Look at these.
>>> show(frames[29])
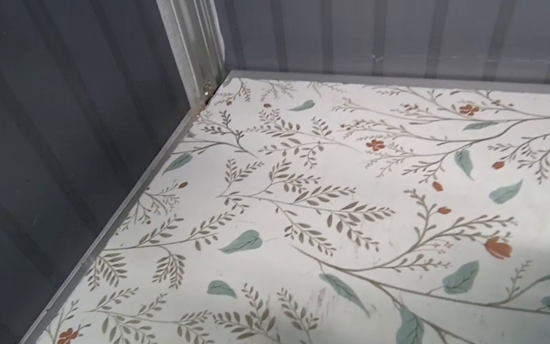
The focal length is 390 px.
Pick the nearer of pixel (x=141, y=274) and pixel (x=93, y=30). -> pixel (x=141, y=274)
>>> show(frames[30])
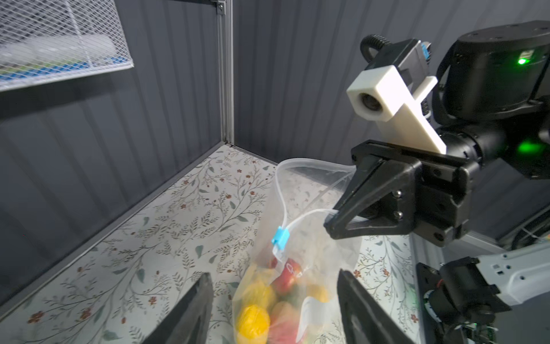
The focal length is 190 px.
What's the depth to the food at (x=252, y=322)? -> 28.0 cm
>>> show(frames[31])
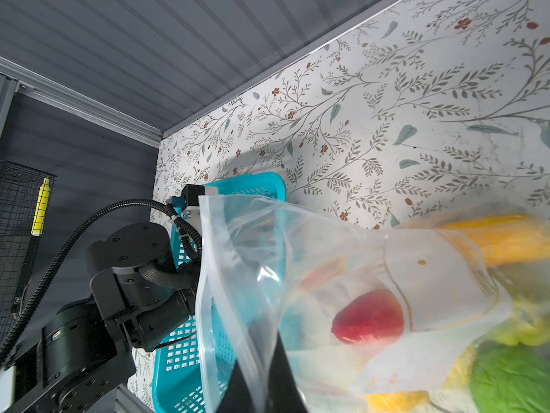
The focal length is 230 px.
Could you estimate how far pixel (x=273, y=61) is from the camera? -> 51.7 cm
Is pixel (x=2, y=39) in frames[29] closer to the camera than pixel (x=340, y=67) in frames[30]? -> yes
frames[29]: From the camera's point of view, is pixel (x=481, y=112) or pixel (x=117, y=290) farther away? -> pixel (x=481, y=112)
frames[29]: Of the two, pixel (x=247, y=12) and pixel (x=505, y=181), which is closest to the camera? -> pixel (x=505, y=181)
